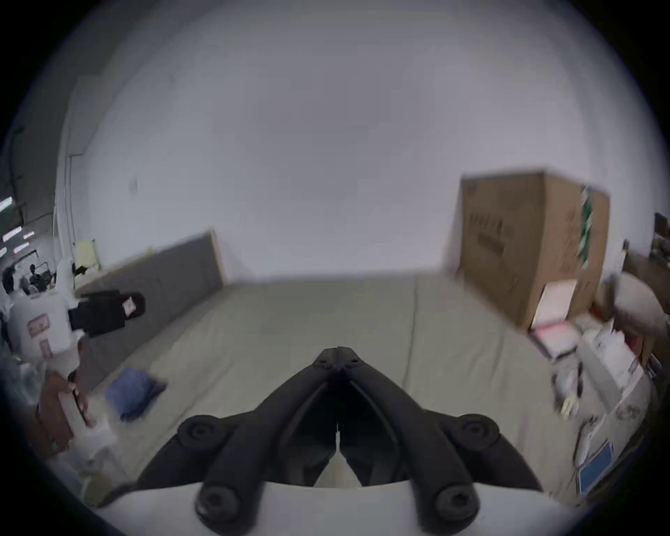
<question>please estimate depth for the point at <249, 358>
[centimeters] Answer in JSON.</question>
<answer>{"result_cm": 54.1}</answer>
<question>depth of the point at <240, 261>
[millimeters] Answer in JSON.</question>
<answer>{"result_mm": 1227}</answer>
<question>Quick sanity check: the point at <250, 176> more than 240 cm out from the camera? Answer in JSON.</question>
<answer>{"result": false}</answer>
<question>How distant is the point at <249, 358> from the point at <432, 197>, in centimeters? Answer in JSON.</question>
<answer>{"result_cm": 107.8}</answer>
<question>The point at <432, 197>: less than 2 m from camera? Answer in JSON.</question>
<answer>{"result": true}</answer>
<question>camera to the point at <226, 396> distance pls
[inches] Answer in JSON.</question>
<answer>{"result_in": 15.5}</answer>
